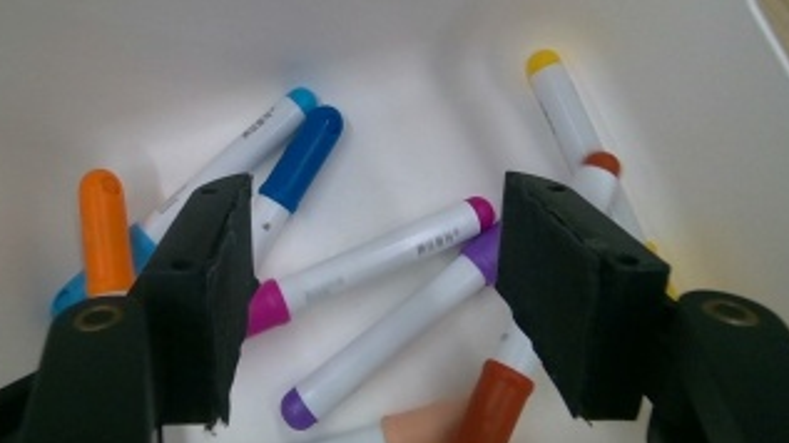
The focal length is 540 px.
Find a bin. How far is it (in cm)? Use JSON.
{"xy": [60, 26], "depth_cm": 16.9}
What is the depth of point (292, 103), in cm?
23.1
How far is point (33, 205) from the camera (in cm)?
20.9
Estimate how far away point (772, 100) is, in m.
0.153
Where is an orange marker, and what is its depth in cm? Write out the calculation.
Position in the image: (100, 195)
Edges: (82, 234), (126, 230)
Size in pixels = √((126 - 82)² + (234 - 230)²) = 44 px
Physical size ≈ 1.6 cm
Distance = focal length · physical size / size in pixels = 540 · 1.6 / 44 = 19.6 cm
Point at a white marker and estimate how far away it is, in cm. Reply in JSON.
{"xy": [284, 294], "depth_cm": 21.1}
